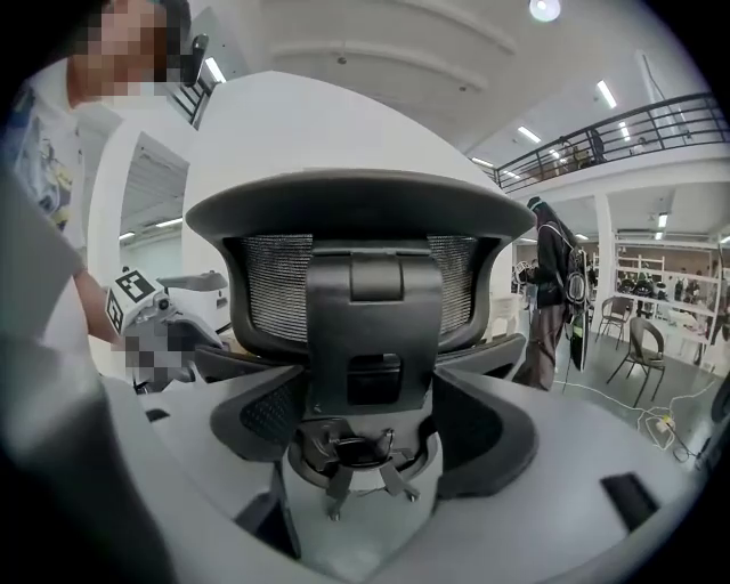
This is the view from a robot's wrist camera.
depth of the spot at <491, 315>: 1.46 meters
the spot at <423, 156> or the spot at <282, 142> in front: the spot at <282, 142>
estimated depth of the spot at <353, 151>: 1.41 meters
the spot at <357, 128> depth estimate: 1.38 meters
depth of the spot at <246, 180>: 1.28 meters
